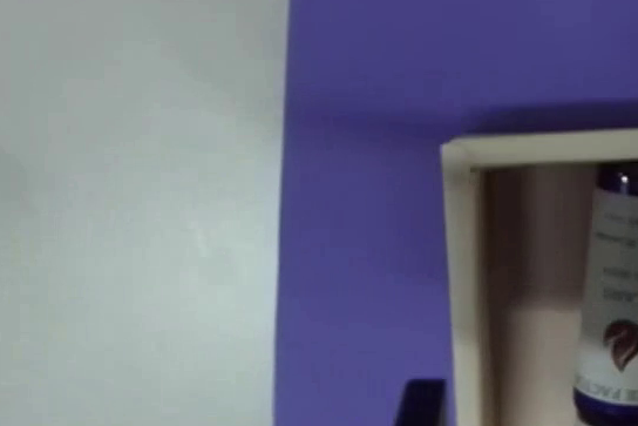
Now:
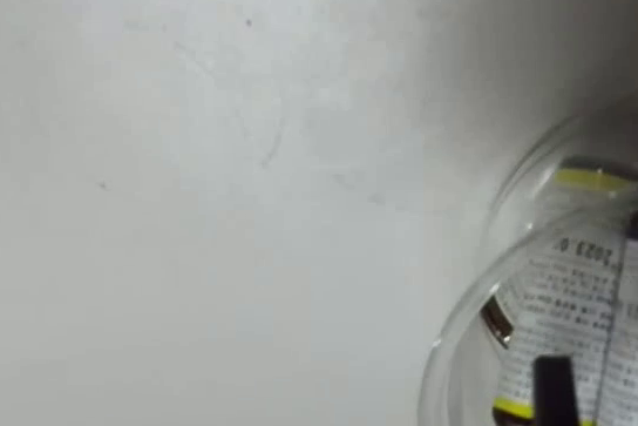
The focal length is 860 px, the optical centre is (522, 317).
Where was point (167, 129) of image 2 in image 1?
out of view
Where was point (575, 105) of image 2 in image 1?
out of view
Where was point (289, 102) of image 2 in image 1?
out of view
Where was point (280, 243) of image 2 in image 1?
out of view
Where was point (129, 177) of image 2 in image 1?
out of view
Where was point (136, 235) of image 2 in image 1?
out of view
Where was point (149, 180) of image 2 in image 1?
out of view
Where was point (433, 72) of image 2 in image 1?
out of view
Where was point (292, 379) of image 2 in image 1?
out of view
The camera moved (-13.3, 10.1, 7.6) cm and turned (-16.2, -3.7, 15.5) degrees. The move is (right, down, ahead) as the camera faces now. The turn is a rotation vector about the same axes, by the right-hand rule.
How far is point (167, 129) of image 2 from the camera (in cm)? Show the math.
Same point in image 1: out of view, so can't triangulate
Depth by eye ≈ 22.0 cm
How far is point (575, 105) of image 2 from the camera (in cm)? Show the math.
Same point in image 1: out of view, so can't triangulate
Depth by eye ≈ 21.6 cm
